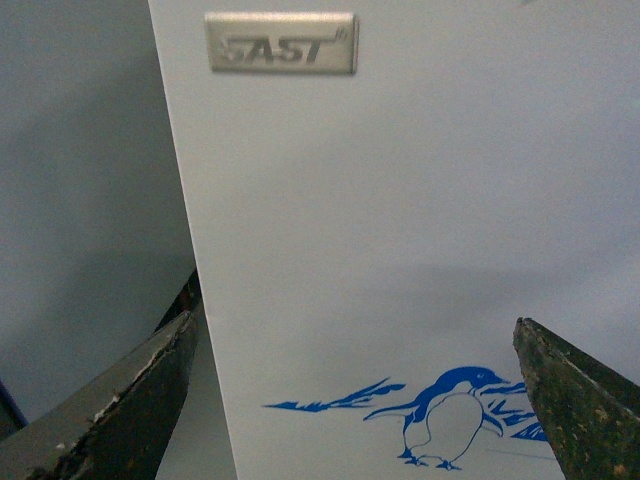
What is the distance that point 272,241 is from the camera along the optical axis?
0.234 metres

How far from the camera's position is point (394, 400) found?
29.1 centimetres

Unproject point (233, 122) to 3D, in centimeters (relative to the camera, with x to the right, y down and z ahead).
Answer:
(-4.3, -6.1, 19.7)

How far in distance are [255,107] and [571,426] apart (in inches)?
6.79

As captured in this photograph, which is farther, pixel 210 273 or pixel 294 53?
pixel 210 273

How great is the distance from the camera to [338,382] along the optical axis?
0.952 feet

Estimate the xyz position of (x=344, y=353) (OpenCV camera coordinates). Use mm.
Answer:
(17, 74, 274)

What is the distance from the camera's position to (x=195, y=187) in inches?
8.69

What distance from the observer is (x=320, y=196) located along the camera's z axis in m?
0.214

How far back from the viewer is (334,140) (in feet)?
0.646

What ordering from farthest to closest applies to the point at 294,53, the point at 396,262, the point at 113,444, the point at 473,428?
the point at 473,428
the point at 396,262
the point at 294,53
the point at 113,444

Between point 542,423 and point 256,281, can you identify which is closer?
point 542,423

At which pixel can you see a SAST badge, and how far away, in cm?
(281, 42), 17.7 cm

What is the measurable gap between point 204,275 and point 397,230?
12.4 centimetres

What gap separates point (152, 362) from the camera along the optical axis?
0.259 ft

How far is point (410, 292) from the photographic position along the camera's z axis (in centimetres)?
23.9

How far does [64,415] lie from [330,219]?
0.553 ft

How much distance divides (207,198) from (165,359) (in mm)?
153
